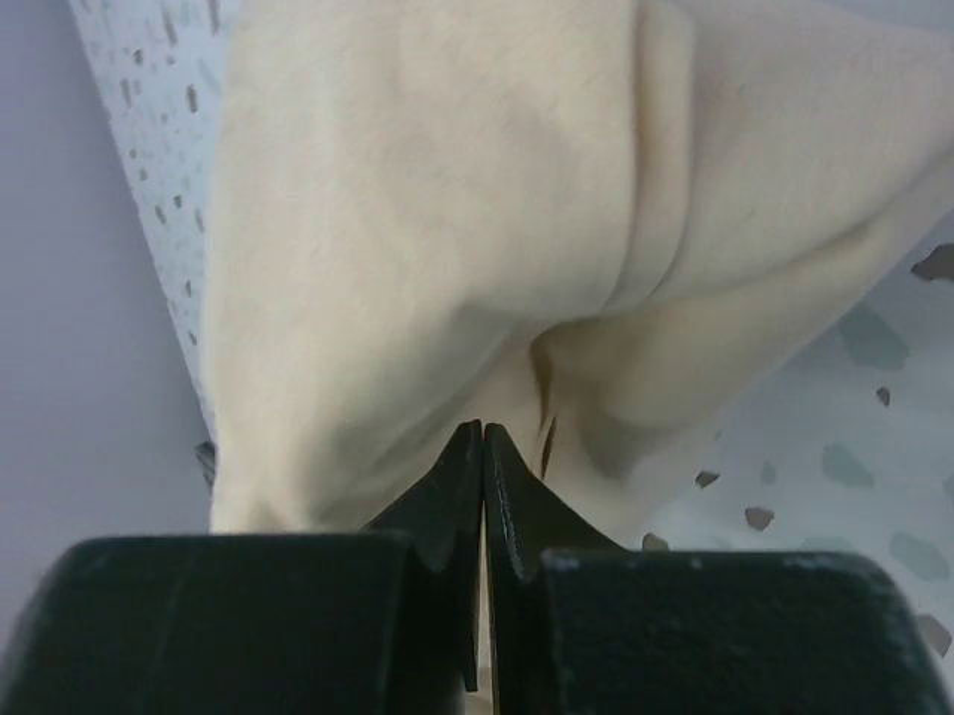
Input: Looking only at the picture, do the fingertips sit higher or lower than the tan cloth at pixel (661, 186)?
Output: lower
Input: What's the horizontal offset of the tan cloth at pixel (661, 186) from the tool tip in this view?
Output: right by 38 mm
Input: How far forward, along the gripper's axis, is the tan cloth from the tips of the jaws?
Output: 27 mm
